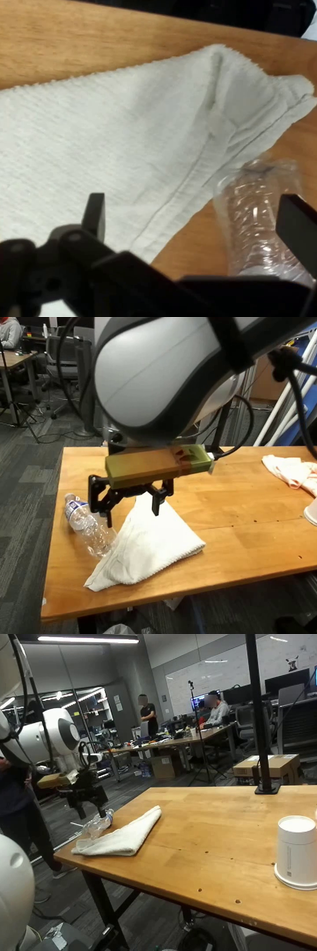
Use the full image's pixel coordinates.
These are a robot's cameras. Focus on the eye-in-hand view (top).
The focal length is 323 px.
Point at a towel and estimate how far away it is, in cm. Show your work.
Position in the image: (99, 154)
Edges: (129, 66), (166, 243)
Span in the image = sqrt((166 - 129)**2 + (243 - 66)**2) = 181 px
True span ~ 14.9 cm
Depth = focal length * true span / span in the image = 323 * 14.9 / 181 = 26.6 cm
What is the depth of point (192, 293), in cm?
8.0
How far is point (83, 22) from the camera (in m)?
0.238
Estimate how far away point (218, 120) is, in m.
0.240
